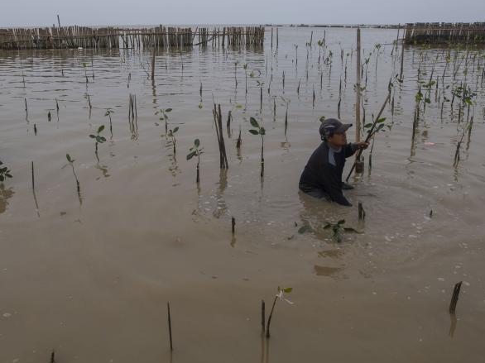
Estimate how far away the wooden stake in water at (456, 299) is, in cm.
285.5
